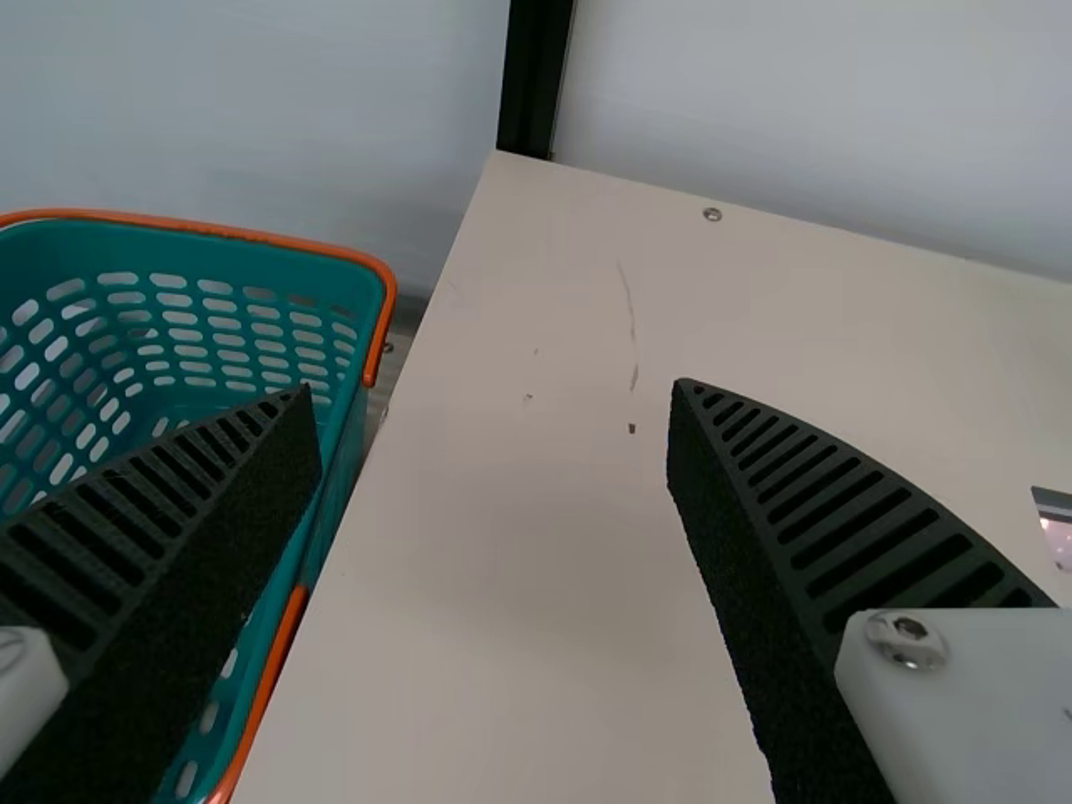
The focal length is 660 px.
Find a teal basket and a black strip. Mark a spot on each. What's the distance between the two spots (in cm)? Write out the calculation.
Teal basket: pixel (143, 325), depth ≈ 51.5 cm
Black strip: pixel (538, 34), depth ≈ 42.6 cm
Offset in the image plane ≈ 36.3 cm
Depth offset = 51.5 − 42.6 = 8.9 cm
Distance = √(offset in the image plane² + depth offset²) = √(36.3² + 8.9²) = 37.4 cm
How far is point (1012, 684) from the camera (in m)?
0.059
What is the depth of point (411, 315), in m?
0.701
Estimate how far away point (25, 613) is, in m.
0.073
